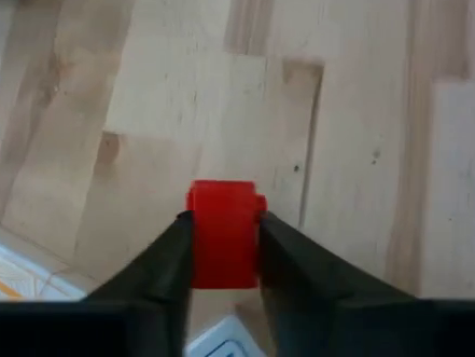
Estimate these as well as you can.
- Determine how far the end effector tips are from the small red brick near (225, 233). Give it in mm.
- About 9 mm.
